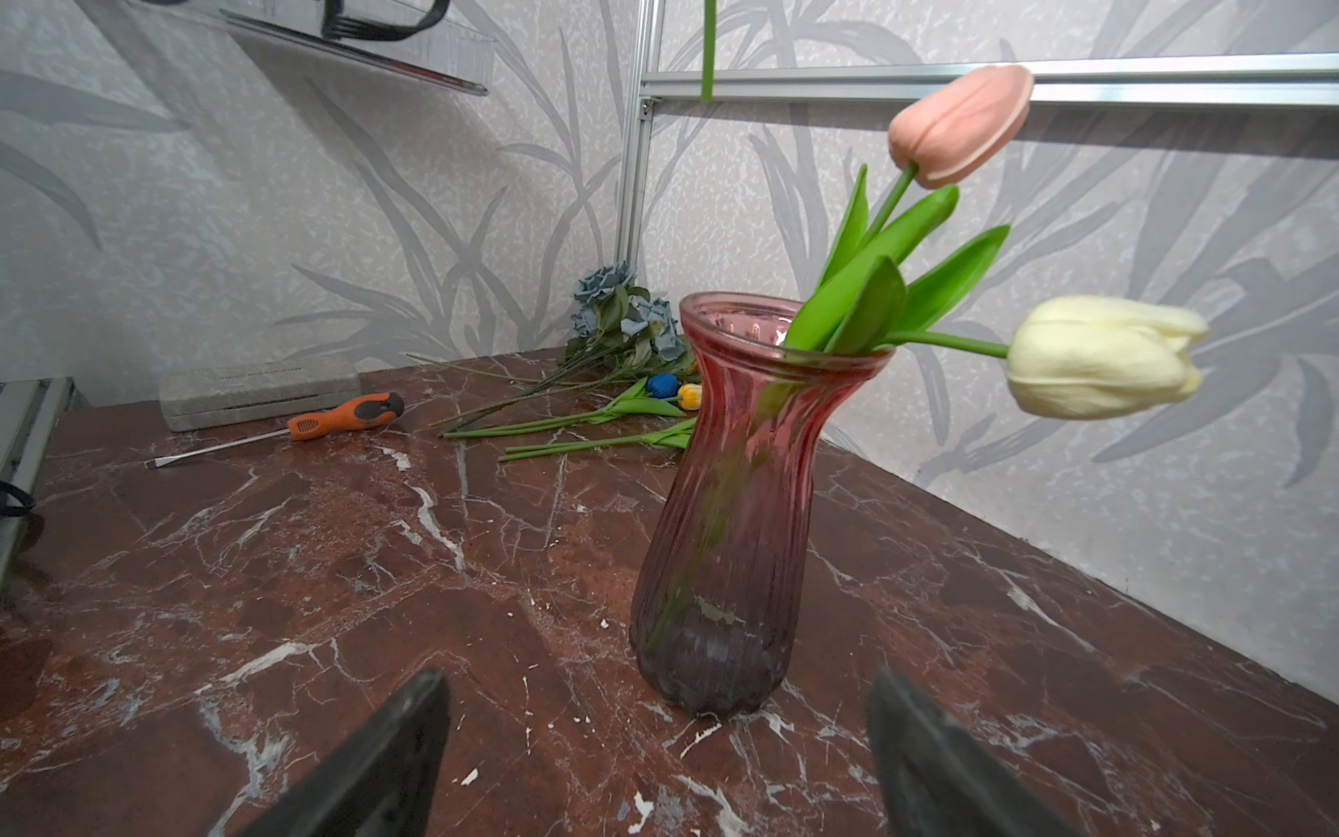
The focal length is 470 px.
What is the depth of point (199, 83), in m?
0.484
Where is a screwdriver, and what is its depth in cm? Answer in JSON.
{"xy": [369, 411], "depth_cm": 48.8}
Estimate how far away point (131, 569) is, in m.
0.312
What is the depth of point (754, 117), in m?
0.671
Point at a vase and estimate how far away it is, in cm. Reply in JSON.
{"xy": [722, 568], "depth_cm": 23.8}
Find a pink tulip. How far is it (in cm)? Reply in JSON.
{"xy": [950, 132], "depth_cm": 17.3}
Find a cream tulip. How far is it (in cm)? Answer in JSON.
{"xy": [1099, 361], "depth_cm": 13.3}
